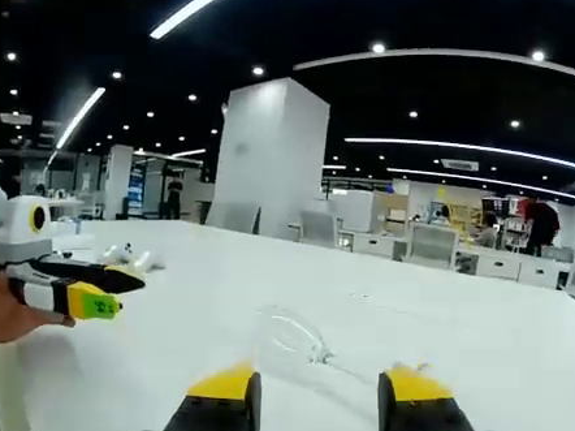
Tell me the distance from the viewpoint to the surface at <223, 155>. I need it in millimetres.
3389 mm
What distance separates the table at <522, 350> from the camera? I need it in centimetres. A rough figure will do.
29 cm
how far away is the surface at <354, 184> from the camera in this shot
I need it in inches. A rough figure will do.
206 in
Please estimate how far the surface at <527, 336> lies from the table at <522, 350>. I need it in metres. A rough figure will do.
0.09 m
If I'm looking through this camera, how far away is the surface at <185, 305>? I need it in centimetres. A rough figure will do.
44 cm
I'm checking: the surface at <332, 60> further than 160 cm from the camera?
yep
